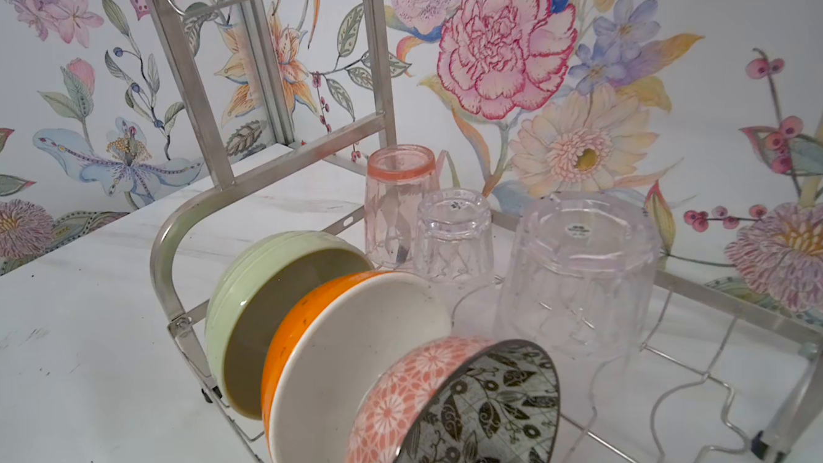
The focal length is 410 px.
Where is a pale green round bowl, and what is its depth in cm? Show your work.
Pixel: (295, 260)
Edge pixels: (216, 379), (326, 233)
Span in the image = √((326 − 216)² + (379 − 233)²) = 183 px
Physical span ≈ 9.4 cm
Depth = focal length × physical span ÷ span in the image = 410 × 9.4 ÷ 183 = 21.1 cm
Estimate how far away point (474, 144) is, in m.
0.511
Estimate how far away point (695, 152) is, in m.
0.352
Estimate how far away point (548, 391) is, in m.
0.194
